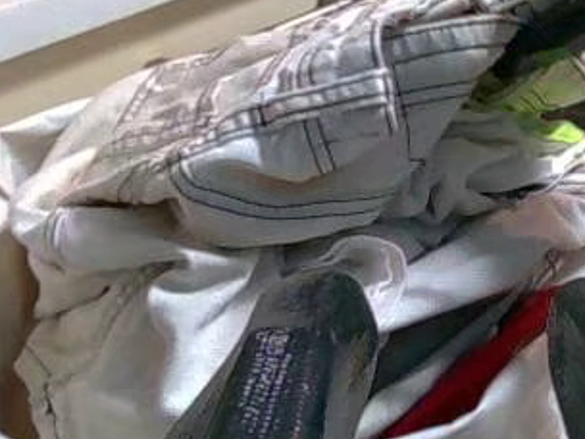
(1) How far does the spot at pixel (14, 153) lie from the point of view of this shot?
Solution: approximately 47.6 centimetres
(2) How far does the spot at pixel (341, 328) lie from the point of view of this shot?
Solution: approximately 8.1 centimetres
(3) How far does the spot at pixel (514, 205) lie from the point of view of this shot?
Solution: approximately 36.7 centimetres
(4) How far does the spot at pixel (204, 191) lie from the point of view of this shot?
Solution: approximately 32.3 centimetres
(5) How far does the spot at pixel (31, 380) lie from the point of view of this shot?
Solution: approximately 40.6 centimetres
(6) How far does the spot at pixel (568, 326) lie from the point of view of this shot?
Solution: approximately 9.1 centimetres
